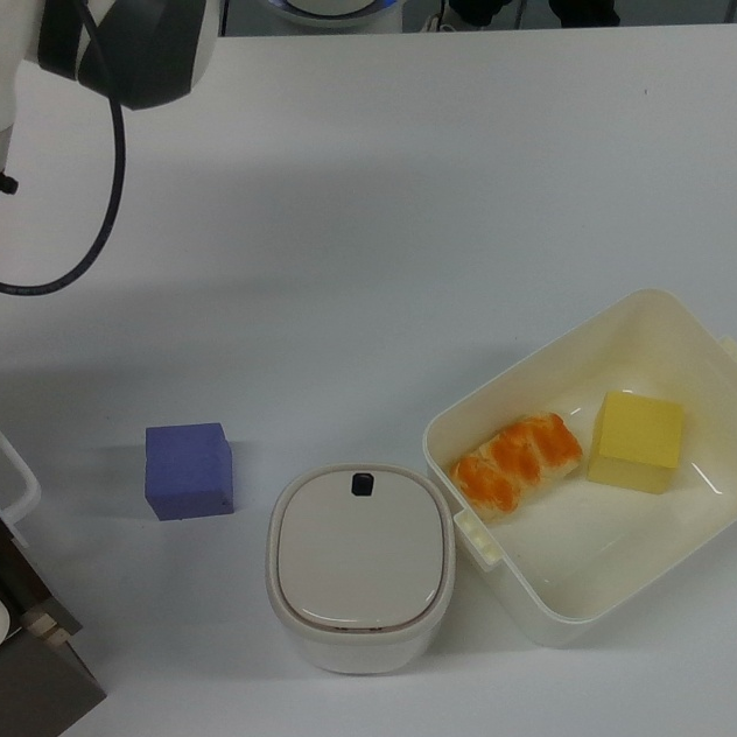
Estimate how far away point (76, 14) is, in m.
0.568
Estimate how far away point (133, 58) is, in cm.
58.2
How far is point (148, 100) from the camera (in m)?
0.612
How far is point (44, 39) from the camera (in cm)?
57.9
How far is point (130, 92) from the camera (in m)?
0.605
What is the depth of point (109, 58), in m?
0.583
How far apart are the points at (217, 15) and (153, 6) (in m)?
0.046
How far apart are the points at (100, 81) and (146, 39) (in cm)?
4.4
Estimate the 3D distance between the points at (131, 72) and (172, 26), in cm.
3.6
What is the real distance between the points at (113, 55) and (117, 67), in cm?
0.8
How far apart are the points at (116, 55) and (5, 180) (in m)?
0.093
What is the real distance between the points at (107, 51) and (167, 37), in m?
0.034
